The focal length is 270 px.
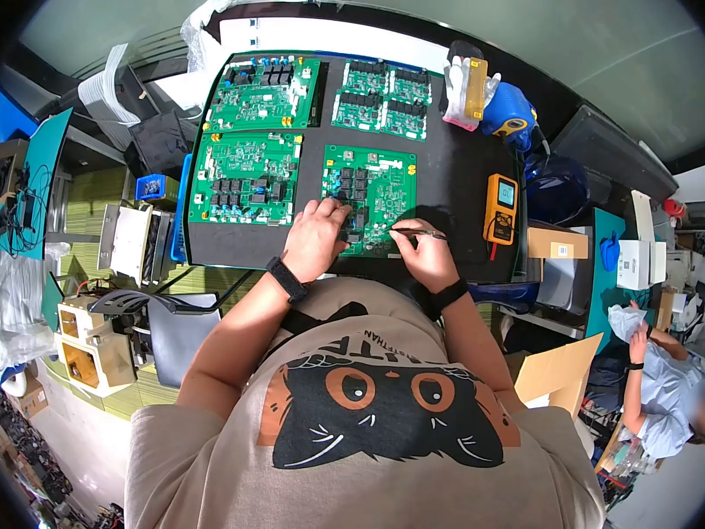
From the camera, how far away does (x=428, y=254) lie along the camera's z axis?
38.5 cm

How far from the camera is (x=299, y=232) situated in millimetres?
382

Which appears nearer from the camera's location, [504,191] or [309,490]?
[309,490]

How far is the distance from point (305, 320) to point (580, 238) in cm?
86.8

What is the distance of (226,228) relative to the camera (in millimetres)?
445

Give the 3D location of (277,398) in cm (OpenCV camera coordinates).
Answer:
(-5.8, 10.2, 18.4)

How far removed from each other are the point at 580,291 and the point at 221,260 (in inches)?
53.51

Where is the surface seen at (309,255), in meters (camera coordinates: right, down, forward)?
(-0.058, -0.012, 0.364)

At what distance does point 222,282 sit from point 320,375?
1.176 meters

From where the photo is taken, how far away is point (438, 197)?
0.498 metres

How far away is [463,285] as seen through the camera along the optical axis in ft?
1.291

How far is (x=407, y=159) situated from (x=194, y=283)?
48.41 inches

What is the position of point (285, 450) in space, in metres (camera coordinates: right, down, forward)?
(-0.047, 0.126, 0.148)

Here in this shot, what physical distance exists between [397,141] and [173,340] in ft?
3.199

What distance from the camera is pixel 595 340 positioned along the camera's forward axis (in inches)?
21.83

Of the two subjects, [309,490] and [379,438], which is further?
[379,438]

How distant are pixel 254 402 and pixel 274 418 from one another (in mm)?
28

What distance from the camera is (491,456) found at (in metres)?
0.148

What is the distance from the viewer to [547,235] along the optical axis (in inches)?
24.32

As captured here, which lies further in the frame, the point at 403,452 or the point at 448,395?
the point at 448,395

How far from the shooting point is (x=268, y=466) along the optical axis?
137mm

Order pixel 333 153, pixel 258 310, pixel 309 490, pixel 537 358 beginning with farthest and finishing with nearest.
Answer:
pixel 537 358
pixel 333 153
pixel 258 310
pixel 309 490

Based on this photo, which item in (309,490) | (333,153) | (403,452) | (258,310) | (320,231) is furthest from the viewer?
(333,153)
